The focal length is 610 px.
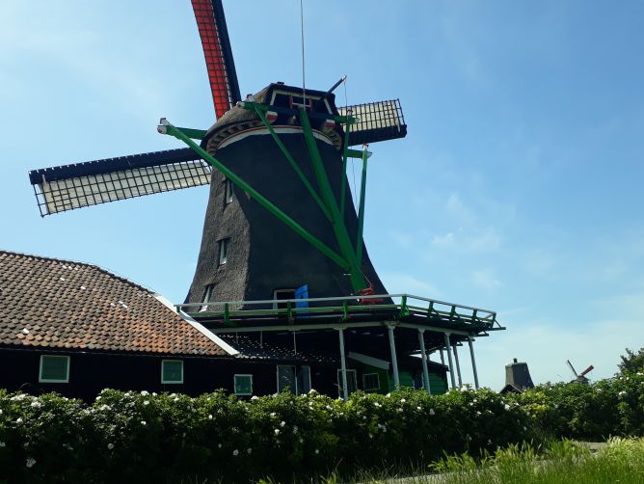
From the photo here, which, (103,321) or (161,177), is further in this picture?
(161,177)

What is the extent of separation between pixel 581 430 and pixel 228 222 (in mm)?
16125

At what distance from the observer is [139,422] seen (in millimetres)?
10536

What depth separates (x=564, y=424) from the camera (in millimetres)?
20603

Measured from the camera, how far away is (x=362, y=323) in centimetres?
2222

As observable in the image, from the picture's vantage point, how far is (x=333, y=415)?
1270 centimetres

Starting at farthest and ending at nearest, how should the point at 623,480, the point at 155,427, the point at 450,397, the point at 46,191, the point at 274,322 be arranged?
the point at 46,191 > the point at 274,322 > the point at 450,397 > the point at 155,427 > the point at 623,480

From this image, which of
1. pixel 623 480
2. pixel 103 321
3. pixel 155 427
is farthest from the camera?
pixel 103 321

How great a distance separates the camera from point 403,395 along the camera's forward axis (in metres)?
14.3

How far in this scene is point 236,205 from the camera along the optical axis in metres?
27.4

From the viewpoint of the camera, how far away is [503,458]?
8844mm

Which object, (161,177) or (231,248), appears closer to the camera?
(231,248)

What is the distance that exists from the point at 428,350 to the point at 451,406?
47.5ft

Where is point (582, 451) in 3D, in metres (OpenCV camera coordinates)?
(3.89, 3.13, 9.37)

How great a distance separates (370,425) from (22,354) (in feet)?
31.5

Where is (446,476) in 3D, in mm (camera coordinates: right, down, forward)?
(1643, 3095, 8230)

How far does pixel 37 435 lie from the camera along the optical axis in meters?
9.48

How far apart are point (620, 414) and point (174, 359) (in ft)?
46.0

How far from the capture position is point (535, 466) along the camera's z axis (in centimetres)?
872

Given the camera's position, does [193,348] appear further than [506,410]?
Yes

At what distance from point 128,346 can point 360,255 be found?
11.8 meters

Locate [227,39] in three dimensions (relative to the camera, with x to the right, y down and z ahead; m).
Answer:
(-5.06, -10.81, 32.25)

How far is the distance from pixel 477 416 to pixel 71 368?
10832mm
